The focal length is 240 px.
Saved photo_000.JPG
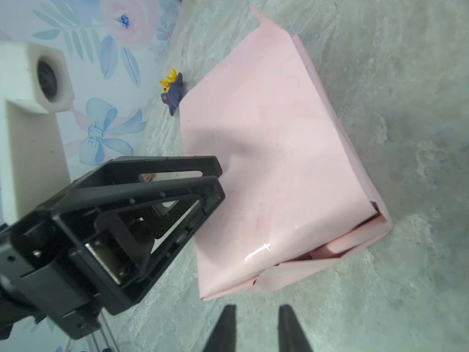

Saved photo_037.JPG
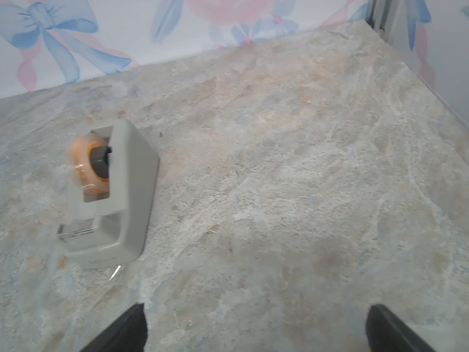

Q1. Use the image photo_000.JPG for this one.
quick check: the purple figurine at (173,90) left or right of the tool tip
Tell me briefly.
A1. Going by the photo, left.

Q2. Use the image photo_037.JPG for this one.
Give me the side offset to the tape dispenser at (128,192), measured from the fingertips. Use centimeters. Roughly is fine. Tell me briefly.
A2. 10 centimetres to the left, approximately.

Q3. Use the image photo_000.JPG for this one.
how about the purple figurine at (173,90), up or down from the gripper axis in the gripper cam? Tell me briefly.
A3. Should be up.

